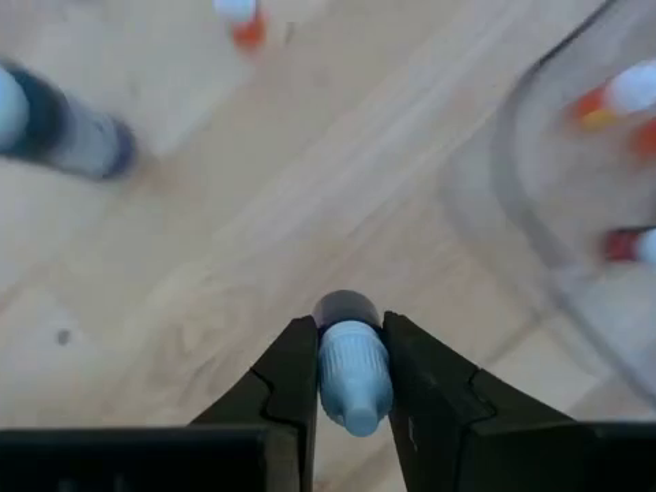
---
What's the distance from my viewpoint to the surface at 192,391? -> 0.245 meters
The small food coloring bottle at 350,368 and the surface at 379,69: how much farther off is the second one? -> 0.159 meters
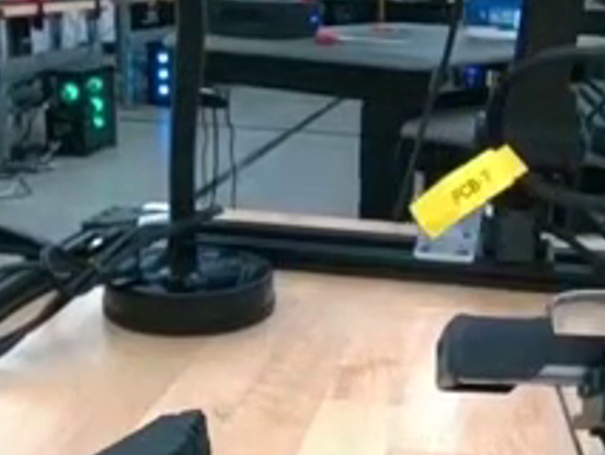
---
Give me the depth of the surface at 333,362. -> 0.610 meters
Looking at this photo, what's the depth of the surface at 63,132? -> 4.942 meters
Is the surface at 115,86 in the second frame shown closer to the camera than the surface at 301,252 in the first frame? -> no
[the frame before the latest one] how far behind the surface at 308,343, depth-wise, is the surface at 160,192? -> 0.153 meters
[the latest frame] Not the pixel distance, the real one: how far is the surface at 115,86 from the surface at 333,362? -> 4.667 meters
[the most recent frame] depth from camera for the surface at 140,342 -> 0.637 meters
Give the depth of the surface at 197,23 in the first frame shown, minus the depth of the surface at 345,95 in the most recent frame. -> -0.975 meters
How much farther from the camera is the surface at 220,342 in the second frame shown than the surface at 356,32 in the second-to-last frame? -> 0.402 meters
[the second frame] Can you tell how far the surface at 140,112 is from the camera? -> 5.947 meters
